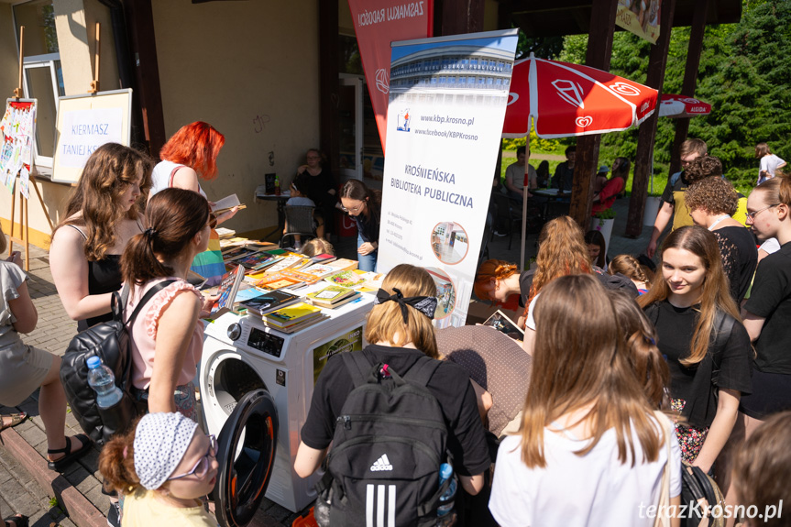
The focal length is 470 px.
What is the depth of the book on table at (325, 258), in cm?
371.5
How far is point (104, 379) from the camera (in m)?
1.761
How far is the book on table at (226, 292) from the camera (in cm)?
232.2
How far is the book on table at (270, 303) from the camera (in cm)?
258.4
